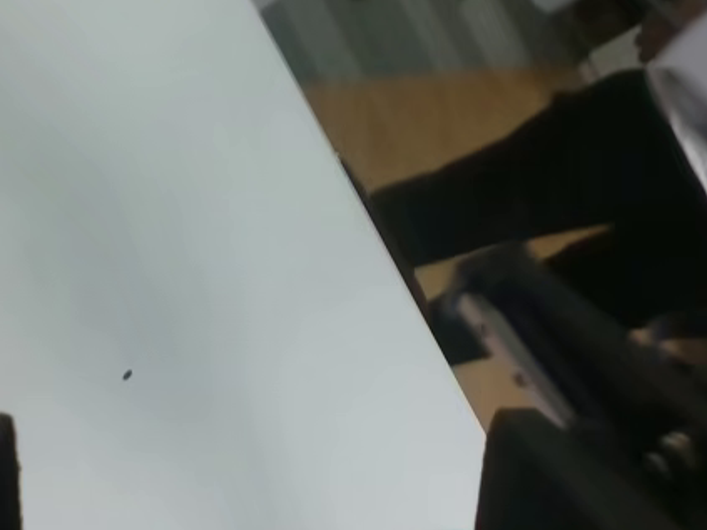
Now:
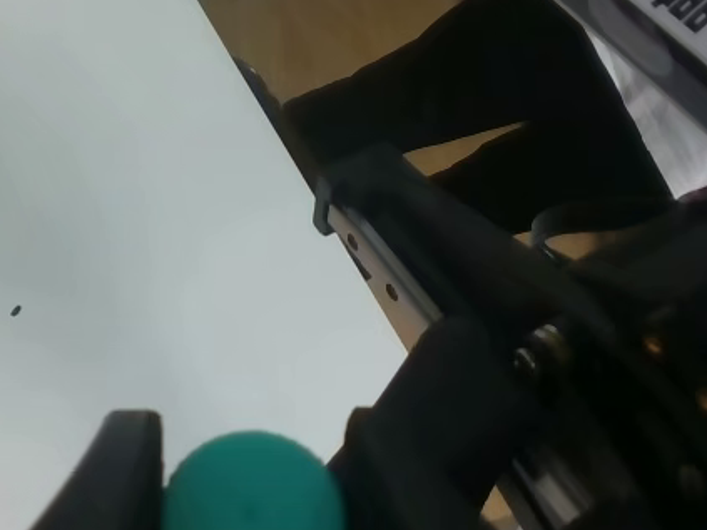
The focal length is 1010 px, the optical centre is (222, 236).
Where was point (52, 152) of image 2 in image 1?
[168, 230]
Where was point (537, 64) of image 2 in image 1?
[629, 170]
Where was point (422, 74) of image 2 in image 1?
[511, 174]
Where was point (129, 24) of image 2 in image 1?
[242, 114]
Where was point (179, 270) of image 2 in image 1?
[278, 348]
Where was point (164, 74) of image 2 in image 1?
[272, 162]
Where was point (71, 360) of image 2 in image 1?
[176, 427]
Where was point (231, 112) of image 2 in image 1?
[332, 202]
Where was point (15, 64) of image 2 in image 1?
[140, 147]
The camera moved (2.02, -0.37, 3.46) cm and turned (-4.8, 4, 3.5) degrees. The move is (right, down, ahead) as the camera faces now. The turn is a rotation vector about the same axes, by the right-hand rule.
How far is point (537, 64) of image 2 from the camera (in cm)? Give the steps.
Match in image 1: (629, 170)
Lens distortion: small
Corrected for the turn = (629, 170) rotated by (4.8, -4, -3.5) degrees = (546, 65)
Shift in x = 546 - 537 = 9 px, too small to triangulate
Depth by eye ≈ 145.2 cm
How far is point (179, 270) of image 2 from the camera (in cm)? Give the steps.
Match in image 1: (278, 348)
Lens distortion: small
Corrected for the turn = (278, 348) rotated by (4.8, -4, -3.5) degrees = (211, 261)
Shift in x = 211 - 179 = 32 px
Pixels from centre = 211 - 222 = -11 px
Depth = (focal length · move right - pixels from centre · move ahead) / shift = (1010 · 2.02 - (-11) · 3.46) / 32 = (2040.2 - (-38.06)) / 32 = 2078.26 / 32 = 64.9 cm
